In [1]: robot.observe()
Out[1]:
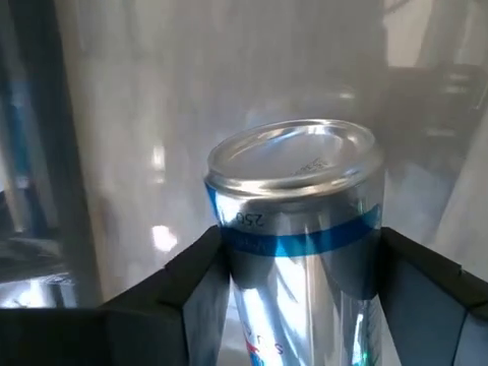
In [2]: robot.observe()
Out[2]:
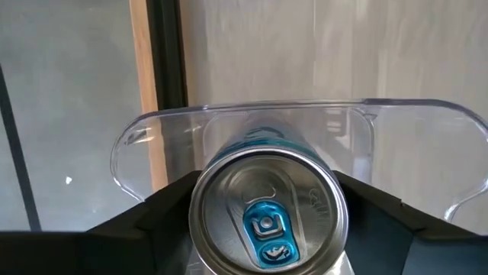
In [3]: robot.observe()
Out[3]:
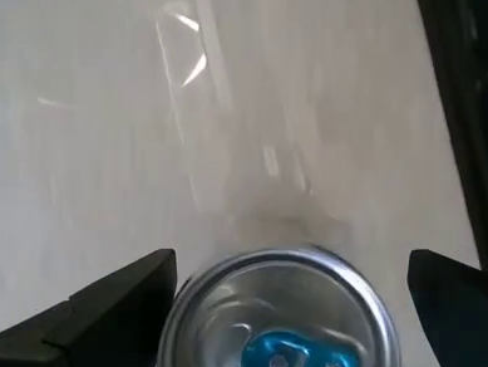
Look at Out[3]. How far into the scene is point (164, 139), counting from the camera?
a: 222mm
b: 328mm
a: 222mm

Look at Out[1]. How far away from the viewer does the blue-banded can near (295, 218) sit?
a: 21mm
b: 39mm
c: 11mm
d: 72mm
d: 72mm

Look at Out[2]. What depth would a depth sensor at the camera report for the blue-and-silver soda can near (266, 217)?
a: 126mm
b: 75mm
b: 75mm

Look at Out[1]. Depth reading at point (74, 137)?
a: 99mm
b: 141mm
b: 141mm

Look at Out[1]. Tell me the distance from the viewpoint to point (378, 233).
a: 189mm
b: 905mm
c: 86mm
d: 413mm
c: 86mm

